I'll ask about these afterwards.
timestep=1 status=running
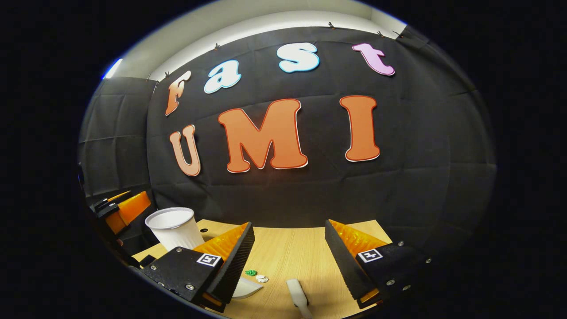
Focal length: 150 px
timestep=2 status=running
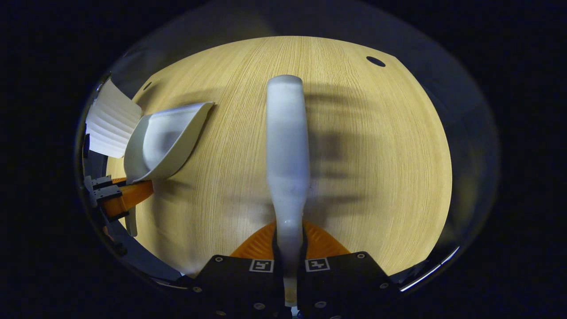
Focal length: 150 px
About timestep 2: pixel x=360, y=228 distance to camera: 15.6 cm
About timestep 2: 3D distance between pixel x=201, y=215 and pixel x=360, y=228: 23.4 cm
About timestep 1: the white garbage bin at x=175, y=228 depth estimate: 30.3 cm
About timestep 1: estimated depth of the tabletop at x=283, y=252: 44.2 cm
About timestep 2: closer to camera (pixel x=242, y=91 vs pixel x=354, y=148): Pixel x=354, y=148
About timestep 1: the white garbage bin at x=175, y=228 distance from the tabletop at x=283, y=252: 40.2 cm
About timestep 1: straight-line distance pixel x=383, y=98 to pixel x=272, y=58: 53.5 cm
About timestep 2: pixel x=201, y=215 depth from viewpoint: 17.7 cm
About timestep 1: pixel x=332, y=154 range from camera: 52.2 cm
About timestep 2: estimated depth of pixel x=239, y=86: 22.9 cm
